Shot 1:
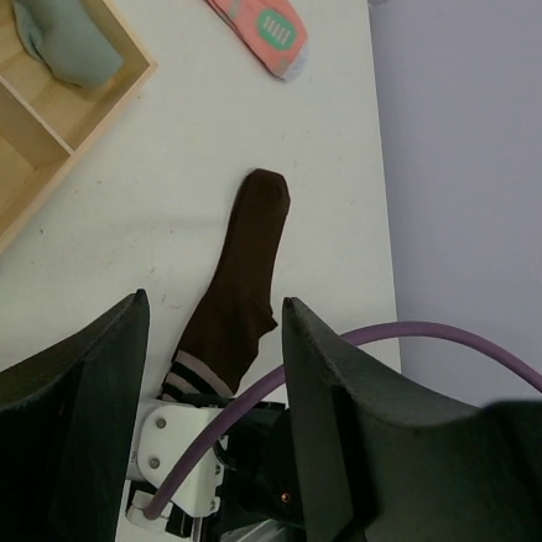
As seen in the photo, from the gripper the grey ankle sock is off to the left.
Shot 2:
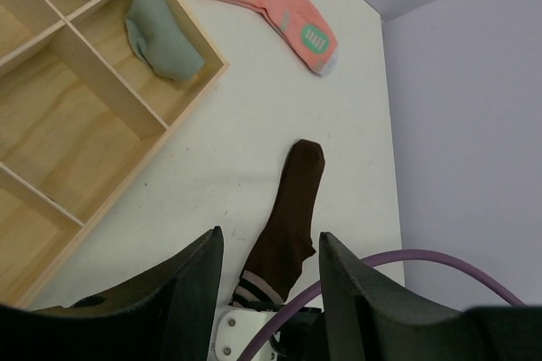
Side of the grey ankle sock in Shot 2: left.
